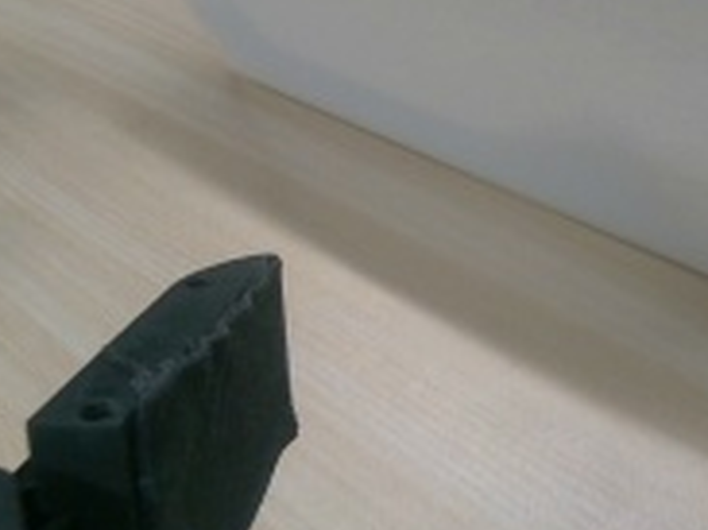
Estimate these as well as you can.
> Depth to point (535, 206), please. In m, please. Digits only.
0.232
> Check: point (102, 473) nearer than 0.05 m to camera? Write 1 for yes and 0 for no.
0
> Say which is more distant from the camera: point (357, 272) or point (667, 330).
point (357, 272)
> Now find how far point (535, 206) is from point (102, 473). In m, please. Digits only.
0.180
> Could you estimate how far point (75, 342) is from the camera? In m, please. Digits only.
0.256
> Report the depth value at point (694, 21). In m, please. Digits only.
0.131
